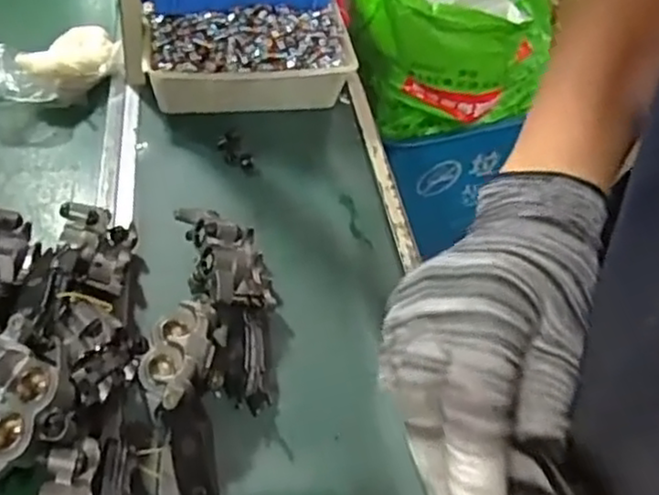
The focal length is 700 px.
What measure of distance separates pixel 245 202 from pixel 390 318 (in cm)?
42.6

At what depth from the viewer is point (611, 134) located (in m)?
0.351

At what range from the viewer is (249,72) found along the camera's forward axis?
2.518 feet

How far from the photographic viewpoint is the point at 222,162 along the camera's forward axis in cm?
76.2

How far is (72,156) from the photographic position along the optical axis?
0.741 meters

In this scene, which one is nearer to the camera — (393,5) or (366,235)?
(366,235)

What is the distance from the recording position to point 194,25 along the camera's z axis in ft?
2.538

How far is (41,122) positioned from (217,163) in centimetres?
21.7

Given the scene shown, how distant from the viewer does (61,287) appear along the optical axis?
1.746 feet

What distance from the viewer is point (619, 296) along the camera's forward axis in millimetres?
269

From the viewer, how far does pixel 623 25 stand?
0.369 m

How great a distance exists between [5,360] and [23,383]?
22 mm

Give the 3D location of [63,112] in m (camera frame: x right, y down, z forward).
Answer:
(-0.314, -0.157, 0.781)

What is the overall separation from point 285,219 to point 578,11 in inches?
15.47

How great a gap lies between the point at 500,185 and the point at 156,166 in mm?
469

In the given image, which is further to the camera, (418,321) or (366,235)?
(366,235)

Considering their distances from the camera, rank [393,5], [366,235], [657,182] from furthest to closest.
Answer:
[393,5], [366,235], [657,182]

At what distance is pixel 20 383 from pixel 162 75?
0.398 meters

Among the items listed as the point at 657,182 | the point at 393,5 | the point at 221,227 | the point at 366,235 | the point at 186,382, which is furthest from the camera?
the point at 393,5

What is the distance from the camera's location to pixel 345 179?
2.500 ft

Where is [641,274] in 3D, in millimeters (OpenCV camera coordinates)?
(103, 7, 258)

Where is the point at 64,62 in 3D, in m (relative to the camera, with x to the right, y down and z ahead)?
(-0.313, -0.217, 0.776)

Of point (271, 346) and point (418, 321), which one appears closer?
point (418, 321)
